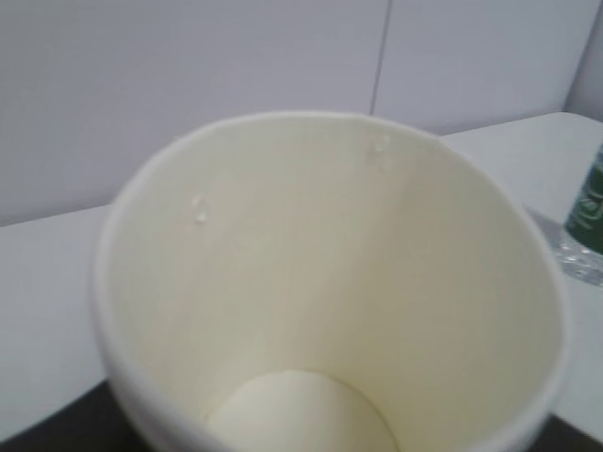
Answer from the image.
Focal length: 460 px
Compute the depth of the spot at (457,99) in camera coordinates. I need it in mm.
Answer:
~531 millimetres
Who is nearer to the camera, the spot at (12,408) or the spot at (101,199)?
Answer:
the spot at (12,408)
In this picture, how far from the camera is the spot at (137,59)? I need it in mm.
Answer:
~326 millimetres
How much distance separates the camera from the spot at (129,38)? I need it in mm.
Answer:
~317 millimetres
